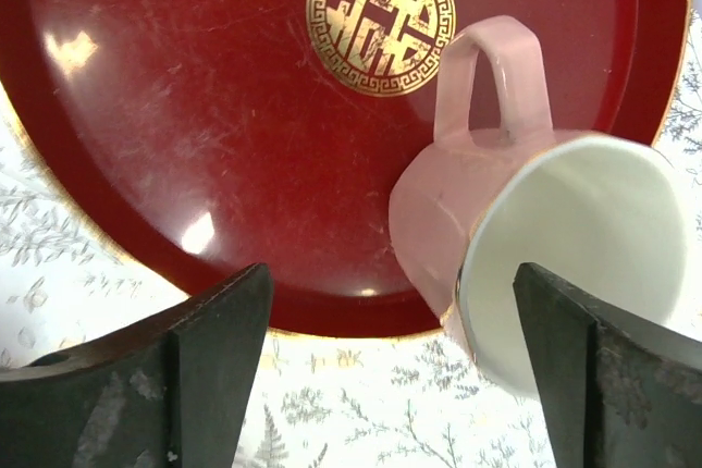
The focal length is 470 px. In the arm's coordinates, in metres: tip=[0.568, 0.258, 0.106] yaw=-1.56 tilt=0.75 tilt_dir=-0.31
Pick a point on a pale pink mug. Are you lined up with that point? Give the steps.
Pale pink mug: pixel (613, 214)
Spot straight below the gripper: (344, 222)
Offset right in the picture ~ 0.080 m
Offset up in the picture ~ 0.015 m
Picture right, in the arm's axes = (cos(yaw), sin(yaw)) = (cos(-1.56), sin(-1.56)) = (0.011, -1.000)
Picture up, in the arm's axes = (-sin(yaw), cos(yaw)) = (1.000, 0.011)
Move = offset right * picture right + offset up * picture up = 0.080 * (0.011, -1.000) + 0.015 * (1.000, 0.011) = (0.016, -0.080) m
Goal = tip + move = (0.568, 0.258) + (0.016, -0.080) = (0.584, 0.178) m
Distance to move = sqrt(0.016**2 + (-0.080)**2) = 0.082 m
Lined up (within 0.02 m)? 0.082 >= 0.02, so no
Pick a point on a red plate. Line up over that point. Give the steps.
Red plate: pixel (216, 72)
Spot straight below the gripper: (344, 222)
Offset right in the picture ~ -0.055 m
Offset up in the picture ~ 0.070 m
Picture right, in the arm's axes = (cos(yaw), sin(yaw)) = (cos(-1.56), sin(-1.56)) = (0.011, -1.000)
Picture up, in the arm's axes = (-sin(yaw), cos(yaw)) = (1.000, 0.011)
Move = offset right * picture right + offset up * picture up = -0.055 * (0.011, -1.000) + 0.070 * (1.000, 0.011) = (0.069, 0.056) m
Goal = tip + move = (0.568, 0.258) + (0.069, 0.056) = (0.637, 0.314) m
Distance to move = sqrt(0.069**2 + 0.056**2) = 0.089 m
Already lined up (within 0.02 m)? 0.089 >= 0.02, so no
